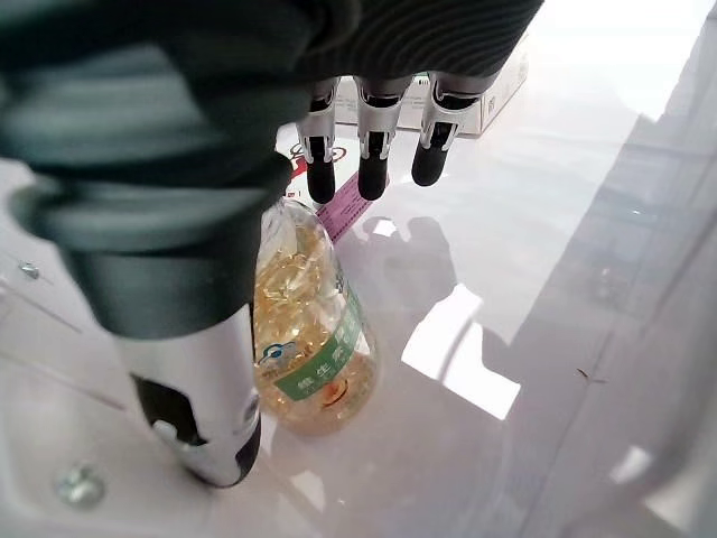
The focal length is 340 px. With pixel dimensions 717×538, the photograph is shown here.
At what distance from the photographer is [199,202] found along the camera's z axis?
50mm

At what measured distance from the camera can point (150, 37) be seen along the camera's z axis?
3.7 centimetres

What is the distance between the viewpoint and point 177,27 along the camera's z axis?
1.44 inches

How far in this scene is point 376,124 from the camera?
0.122 m

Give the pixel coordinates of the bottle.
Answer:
(316, 358)
